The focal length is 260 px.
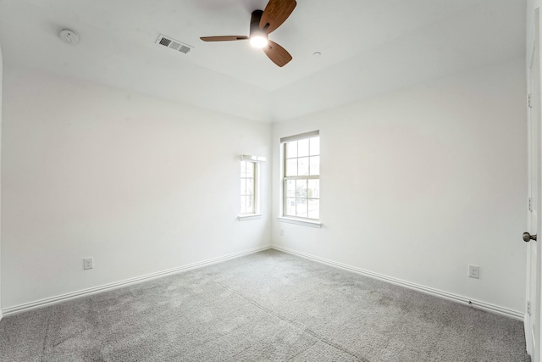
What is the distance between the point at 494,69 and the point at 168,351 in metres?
3.70

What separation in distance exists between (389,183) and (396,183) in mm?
81

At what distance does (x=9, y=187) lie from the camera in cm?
241

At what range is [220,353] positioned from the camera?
183 cm

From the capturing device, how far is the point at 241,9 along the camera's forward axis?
2131 mm

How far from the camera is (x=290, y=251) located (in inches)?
170

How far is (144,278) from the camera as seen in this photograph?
125 inches

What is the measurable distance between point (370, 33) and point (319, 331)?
270 centimetres

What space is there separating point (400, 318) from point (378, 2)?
8.74ft

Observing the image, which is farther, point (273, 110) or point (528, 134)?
point (273, 110)

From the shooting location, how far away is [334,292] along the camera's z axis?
2.86 meters

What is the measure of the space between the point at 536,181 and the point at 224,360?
2.22 m

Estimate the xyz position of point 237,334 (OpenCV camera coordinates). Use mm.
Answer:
(-269, 1232, 2064)

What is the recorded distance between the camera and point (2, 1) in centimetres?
195

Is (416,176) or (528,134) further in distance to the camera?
(416,176)

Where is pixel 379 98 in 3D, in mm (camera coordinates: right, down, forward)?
(1380, -1042, 3258)

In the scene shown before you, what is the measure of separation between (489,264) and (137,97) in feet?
13.8

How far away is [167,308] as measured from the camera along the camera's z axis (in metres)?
2.49

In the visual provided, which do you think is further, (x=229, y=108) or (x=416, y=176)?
(x=229, y=108)

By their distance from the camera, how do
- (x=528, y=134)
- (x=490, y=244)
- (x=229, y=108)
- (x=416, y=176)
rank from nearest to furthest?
1. (x=528, y=134)
2. (x=490, y=244)
3. (x=416, y=176)
4. (x=229, y=108)

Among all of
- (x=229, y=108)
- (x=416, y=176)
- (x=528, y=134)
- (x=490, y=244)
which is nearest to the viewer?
(x=528, y=134)

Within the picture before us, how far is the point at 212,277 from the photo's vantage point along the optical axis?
10.7 feet

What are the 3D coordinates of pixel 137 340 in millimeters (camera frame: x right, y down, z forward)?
(-1030, 1229, 1983)
